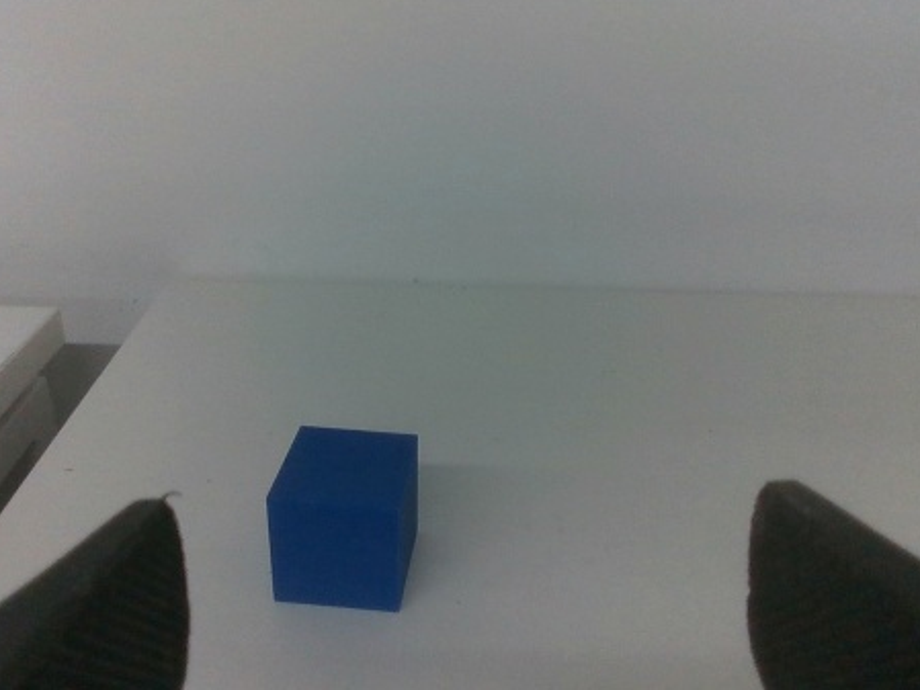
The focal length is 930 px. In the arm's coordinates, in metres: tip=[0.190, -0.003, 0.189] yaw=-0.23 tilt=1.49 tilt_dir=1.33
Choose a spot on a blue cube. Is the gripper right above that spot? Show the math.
Blue cube: pixel (343, 516)
Where the gripper would land: below the picture
Offset right in the picture ≈ -0.033 m
Offset up in the picture ≈ 0.181 m
Picture right, in the arm's axes = (cos(yaw), sin(yaw)) = (cos(-0.23), sin(-0.23)) = (0.974, -0.228)
Picture up, in the arm's axes = (-sin(yaw), cos(yaw)) = (0.228, 0.974)
Move = offset right · picture right + offset up · picture up = -0.033 · (0.974, -0.228) + 0.181 · (0.228, 0.974) = (0.009, 0.184) m
New position = tip + move = (0.190, -0.003) + (0.009, 0.184) = (0.199, 0.181) m
Distance to move = √(0.009² + 0.184²) = 0.184 m
Lined up (within 0.02 m)? 0.184 ≥ 0.02, so no
